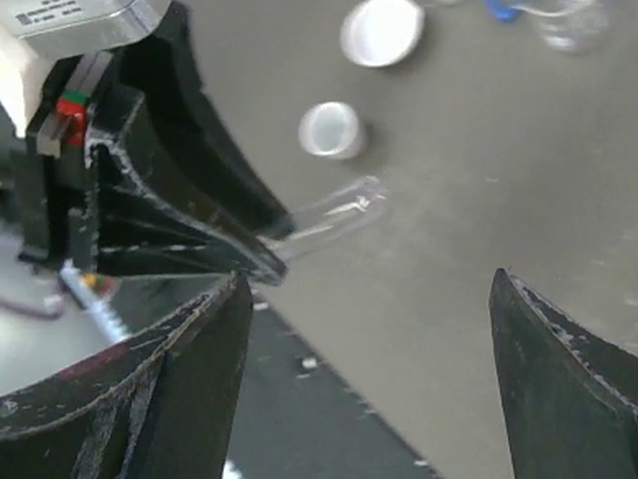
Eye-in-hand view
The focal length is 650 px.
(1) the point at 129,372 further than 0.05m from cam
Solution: yes
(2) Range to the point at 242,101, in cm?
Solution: about 61.6cm
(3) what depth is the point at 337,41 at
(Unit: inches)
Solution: about 22.6in
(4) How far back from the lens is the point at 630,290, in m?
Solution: about 0.414m
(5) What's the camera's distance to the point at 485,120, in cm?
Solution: about 48.8cm
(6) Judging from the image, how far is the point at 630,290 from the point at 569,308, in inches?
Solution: about 1.7in
